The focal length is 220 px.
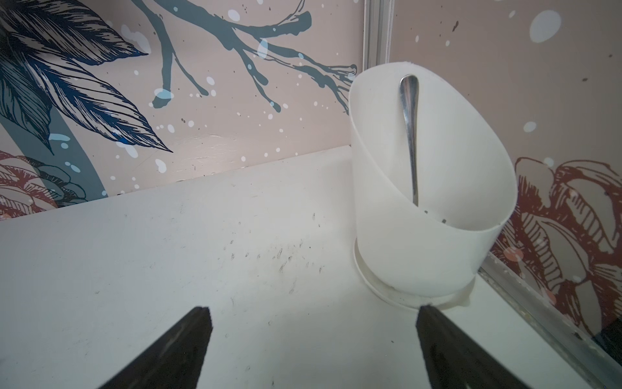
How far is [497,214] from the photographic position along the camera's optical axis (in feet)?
0.543

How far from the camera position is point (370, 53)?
45.2 cm

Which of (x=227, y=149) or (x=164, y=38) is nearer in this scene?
(x=164, y=38)

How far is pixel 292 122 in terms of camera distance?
49.6cm

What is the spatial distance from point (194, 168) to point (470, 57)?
1.669 feet

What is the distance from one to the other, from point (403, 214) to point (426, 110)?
10.9cm

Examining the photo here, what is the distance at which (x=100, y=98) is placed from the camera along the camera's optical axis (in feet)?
1.256

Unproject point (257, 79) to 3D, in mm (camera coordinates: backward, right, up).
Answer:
(-440, -107, 212)

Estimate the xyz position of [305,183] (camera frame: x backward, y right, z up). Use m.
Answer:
(-0.392, -0.009, 0.015)

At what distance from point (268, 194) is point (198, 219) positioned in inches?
4.43

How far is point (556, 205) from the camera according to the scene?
0.738ft

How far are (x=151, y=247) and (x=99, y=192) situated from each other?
0.263 m

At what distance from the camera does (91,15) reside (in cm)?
33.6

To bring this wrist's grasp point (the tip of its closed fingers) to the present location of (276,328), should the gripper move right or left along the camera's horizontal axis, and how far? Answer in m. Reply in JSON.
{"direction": "left", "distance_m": 0.033}

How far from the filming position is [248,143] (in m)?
0.487

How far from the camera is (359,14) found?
1.452ft

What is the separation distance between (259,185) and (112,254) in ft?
0.723

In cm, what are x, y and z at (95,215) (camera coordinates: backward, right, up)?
(-36.1, -35.7, -3.6)

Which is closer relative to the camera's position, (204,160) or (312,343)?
(312,343)

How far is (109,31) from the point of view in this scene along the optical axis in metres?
0.349

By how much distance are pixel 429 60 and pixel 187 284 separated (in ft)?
1.448

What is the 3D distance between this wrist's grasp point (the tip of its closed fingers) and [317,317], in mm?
129

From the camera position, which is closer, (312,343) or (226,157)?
(312,343)

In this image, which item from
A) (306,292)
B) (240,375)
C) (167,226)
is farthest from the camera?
(167,226)

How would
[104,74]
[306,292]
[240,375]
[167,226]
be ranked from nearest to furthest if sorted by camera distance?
1. [240,375]
2. [306,292]
3. [167,226]
4. [104,74]

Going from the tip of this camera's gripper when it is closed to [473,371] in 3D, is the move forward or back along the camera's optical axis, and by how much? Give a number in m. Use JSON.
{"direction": "back", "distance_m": 0.032}

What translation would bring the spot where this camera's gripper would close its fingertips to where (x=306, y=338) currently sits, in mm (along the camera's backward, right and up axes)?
(-101, -5, -72)
